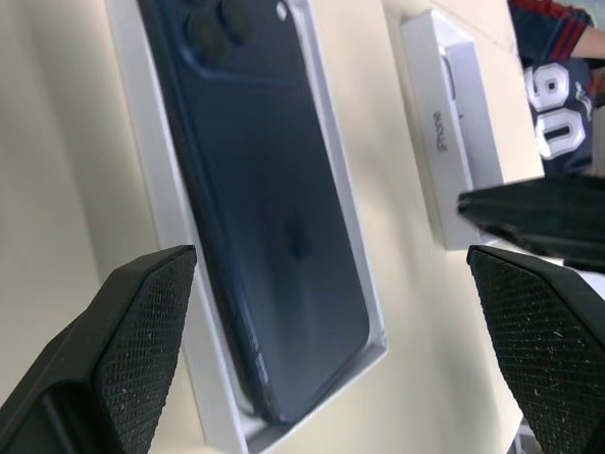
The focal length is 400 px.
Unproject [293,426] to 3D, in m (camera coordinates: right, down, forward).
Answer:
(-0.003, 0.066, 0.133)

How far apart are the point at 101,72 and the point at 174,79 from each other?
1.14 inches

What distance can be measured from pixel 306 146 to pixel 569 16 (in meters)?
0.996

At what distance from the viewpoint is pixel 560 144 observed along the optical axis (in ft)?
2.986

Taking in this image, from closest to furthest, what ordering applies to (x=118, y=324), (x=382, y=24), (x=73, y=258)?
1. (x=118, y=324)
2. (x=73, y=258)
3. (x=382, y=24)

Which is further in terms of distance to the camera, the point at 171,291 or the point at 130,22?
the point at 130,22

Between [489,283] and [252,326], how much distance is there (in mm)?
70

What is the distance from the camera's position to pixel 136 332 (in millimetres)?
67

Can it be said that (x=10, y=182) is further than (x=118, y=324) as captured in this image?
Yes

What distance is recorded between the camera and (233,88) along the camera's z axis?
0.140 m

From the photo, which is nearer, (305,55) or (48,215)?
(48,215)

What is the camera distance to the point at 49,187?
115 mm

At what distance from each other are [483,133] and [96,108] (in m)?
0.350

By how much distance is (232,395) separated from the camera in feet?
0.411

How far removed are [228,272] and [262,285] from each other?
1.4 cm

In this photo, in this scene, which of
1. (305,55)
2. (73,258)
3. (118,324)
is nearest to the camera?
(118,324)

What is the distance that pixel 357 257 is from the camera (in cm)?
18.7

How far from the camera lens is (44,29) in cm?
11.9

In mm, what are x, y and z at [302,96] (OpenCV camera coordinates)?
(0, -57, 174)

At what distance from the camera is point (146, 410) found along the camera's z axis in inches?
2.77

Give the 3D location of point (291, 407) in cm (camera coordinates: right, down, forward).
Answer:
(-0.4, 6.0, 13.4)

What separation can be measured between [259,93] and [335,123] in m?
0.055

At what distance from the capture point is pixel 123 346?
2.47 inches
